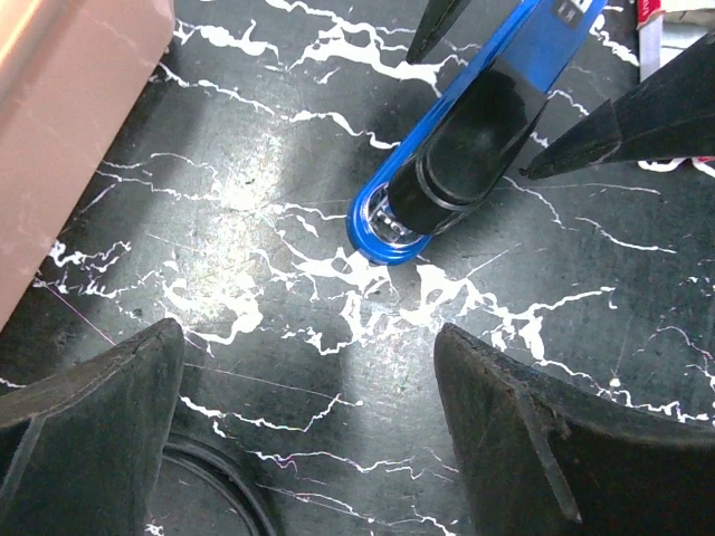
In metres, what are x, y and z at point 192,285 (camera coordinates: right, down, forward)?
(-0.068, 0.007, 0.194)

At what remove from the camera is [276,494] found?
0.627 ft

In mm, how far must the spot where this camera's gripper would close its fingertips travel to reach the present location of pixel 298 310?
55

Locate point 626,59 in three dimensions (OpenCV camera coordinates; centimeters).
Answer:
(13.4, -10.5, 25.4)

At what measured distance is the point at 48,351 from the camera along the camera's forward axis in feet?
0.58

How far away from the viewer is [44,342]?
0.18 m

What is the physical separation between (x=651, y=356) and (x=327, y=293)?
6.15 inches

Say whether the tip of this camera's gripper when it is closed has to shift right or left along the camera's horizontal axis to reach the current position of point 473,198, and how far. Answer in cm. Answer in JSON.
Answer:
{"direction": "right", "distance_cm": 5.1}

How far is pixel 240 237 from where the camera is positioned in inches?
7.90

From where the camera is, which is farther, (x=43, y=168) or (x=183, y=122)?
(x=183, y=122)

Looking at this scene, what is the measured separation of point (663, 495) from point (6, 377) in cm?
20.7

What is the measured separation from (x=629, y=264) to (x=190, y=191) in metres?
0.21

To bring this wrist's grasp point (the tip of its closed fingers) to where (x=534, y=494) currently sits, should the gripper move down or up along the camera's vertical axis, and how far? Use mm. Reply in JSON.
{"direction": "down", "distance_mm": 20}

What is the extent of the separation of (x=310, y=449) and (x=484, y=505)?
10.1 cm

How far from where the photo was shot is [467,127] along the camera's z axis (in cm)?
15.8

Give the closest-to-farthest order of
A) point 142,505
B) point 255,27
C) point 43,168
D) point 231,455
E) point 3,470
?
1. point 3,470
2. point 142,505
3. point 43,168
4. point 231,455
5. point 255,27

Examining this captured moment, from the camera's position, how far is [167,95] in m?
0.20

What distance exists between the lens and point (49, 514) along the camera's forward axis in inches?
2.81

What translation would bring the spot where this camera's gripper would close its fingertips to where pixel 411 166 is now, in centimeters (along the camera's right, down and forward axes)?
(3.3, -5.1, 0.8)

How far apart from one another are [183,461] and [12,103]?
0.14 m

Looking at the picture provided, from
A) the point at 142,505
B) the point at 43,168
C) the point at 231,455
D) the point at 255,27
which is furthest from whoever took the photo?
the point at 255,27

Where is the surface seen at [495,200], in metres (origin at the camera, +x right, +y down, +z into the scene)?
(0.063, -0.031, 0.229)

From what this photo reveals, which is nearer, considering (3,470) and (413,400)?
(3,470)

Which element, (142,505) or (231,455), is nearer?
(142,505)

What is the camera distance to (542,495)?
0.273ft

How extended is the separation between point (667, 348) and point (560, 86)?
13.5cm

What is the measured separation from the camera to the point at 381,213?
18.5cm
